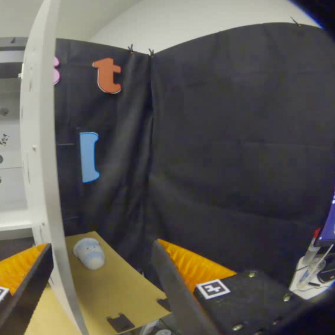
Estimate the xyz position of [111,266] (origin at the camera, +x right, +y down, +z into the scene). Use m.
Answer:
(-0.204, 0.481, 0.694)

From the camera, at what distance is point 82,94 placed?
2.825ft

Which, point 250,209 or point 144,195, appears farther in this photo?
point 144,195

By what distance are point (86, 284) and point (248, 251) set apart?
755 millimetres

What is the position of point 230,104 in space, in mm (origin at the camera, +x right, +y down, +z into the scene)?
(328, -336, 864)

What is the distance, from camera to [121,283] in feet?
1.918

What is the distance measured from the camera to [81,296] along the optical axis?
474 mm

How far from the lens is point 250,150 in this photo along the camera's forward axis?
32.66 inches

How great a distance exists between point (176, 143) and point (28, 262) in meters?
1.030

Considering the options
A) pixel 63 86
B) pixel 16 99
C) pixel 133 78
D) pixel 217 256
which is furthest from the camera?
pixel 133 78

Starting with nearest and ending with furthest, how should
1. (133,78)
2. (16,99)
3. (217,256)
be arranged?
1. (16,99)
2. (217,256)
3. (133,78)

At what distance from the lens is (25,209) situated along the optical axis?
0.515 metres

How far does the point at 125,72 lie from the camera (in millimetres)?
1043

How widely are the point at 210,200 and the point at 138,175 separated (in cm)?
46.9

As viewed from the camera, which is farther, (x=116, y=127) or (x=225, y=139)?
(x=116, y=127)

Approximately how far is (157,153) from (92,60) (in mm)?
749

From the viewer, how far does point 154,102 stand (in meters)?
1.164

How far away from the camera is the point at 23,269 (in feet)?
0.250

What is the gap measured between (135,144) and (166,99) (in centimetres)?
36.4

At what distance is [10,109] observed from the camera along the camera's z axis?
0.562m

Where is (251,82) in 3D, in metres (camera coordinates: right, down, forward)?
(0.441, -0.444, 0.772)

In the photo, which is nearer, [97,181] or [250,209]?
[250,209]

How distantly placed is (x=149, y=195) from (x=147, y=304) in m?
0.799
